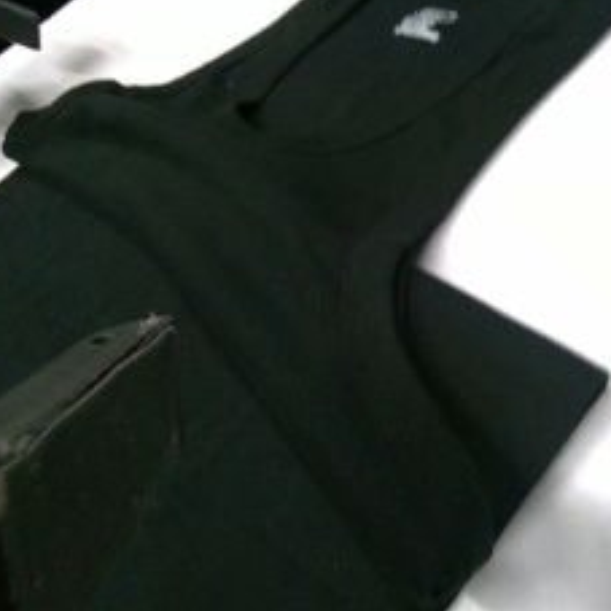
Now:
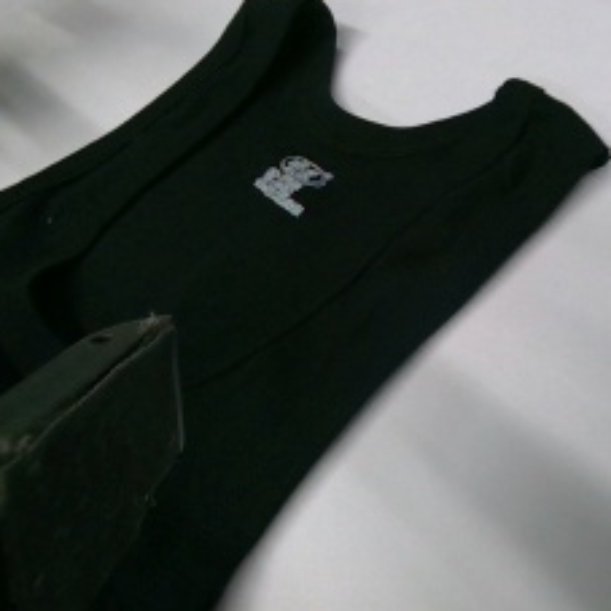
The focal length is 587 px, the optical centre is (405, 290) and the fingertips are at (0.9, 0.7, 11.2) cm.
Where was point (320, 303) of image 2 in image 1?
[465, 82]
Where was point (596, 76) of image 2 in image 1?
out of view
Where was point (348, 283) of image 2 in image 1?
[485, 67]
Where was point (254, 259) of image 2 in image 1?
[405, 71]
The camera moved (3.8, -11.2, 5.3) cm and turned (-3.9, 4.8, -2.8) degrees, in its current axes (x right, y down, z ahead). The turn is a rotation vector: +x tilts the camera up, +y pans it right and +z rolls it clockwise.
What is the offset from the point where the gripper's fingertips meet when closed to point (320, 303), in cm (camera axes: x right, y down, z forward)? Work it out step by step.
In image 1: (465, 82)
Lens distortion: small
Corrected for the turn = (465, 82) rotated by (3.9, -4.8, 2.8) degrees = (428, 39)
Parallax in y = 39 - 303 = -264 px
Pixels from centre = 39 - 290 = -251 px
Depth = (focal length * move down - pixels from centre * move ahead) / parallax = (587 * (-11.2) - (-251) * 5.3) / (-264) = (-6574.4 - (-1330.3)) / (-264) = -5244.1 / (-264) = 19.9 cm
Right of the camera = (x - centre x) * depth / focal length = (320 - 405) * 19.9 / 587 = -2.9 cm
Down from the camera = (y - centre y) * depth / focal length = (303 - 290) * 19.9 / 587 = 0.4 cm
From the fingertips = (right, down, depth) - fingertips = (-2.9, 0.4, 19.9) - (0.9, 0.7, 11.2) = (-3.8, -0.3, 8.7) cm
Between the fingers? no
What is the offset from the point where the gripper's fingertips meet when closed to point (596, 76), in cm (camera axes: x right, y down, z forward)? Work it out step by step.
In image 1: out of view, so can't triangulate
Depth by eye: about 22.6 cm
Right of the camera = (x - centre x) * depth / focal length = (596 - 405) * 22.6 / 587 = 7.4 cm
Down from the camera = (y - centre y) * depth / focal length = (76 - 290) * 22.6 / 587 = -8.2 cm
From the fingertips = (right, down, depth) - fingertips = (7.4, -8.2, 22.6) - (0.9, 0.7, 11.2) = (6.5, -8.9, 11.4) cm
Between the fingers? no
